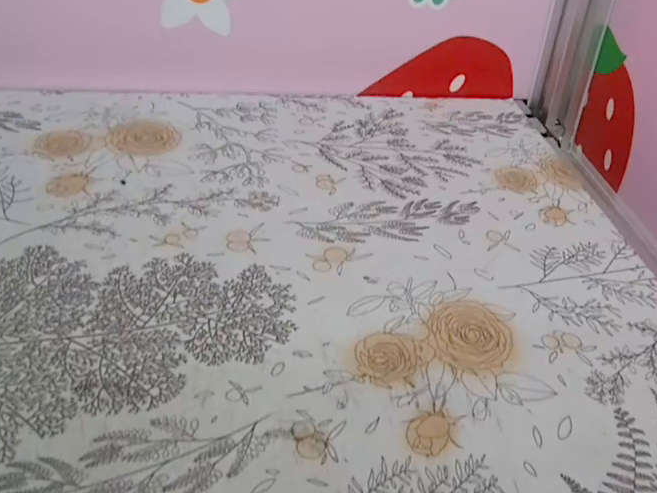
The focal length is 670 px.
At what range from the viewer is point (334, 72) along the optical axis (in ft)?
1.651

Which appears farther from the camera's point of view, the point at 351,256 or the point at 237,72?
the point at 237,72

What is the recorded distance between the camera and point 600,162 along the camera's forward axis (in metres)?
0.502

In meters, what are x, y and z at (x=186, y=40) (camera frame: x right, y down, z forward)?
(-0.093, -0.133, 0.475)

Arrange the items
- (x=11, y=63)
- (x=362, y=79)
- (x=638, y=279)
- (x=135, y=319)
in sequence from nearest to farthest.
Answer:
(x=135, y=319) < (x=638, y=279) < (x=11, y=63) < (x=362, y=79)

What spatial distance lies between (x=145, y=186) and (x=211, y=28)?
0.150m

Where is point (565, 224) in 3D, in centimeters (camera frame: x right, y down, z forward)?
(13.8, -1.2, 37.3)

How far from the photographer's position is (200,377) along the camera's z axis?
0.903 feet

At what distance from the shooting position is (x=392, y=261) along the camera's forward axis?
33.7 centimetres

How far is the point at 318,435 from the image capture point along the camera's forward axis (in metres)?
0.256

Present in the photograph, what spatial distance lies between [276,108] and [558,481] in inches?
11.49

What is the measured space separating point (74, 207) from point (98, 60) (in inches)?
6.18

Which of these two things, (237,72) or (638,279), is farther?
(237,72)

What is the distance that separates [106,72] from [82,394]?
271 millimetres

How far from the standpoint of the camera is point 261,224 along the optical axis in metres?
0.353

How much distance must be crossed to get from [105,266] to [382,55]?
27.0 centimetres

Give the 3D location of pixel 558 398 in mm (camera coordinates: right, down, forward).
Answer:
(97, 59, 274)

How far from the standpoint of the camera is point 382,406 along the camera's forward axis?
0.268 metres

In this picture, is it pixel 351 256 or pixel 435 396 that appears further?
pixel 351 256

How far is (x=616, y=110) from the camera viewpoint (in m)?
0.475

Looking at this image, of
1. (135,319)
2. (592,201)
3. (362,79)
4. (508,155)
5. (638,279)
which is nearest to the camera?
(135,319)

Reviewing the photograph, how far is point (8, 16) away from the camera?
45.0 cm

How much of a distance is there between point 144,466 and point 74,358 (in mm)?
57
